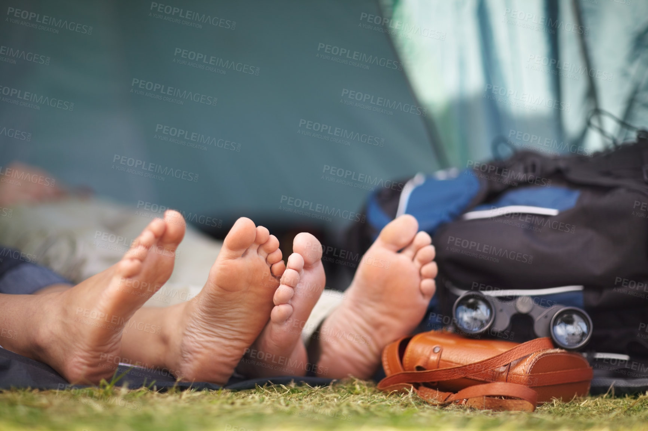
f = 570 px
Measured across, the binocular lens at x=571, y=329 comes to 4 centimetres.
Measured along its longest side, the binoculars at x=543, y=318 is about 14 centimetres.
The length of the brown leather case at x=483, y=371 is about 19 centimetres.
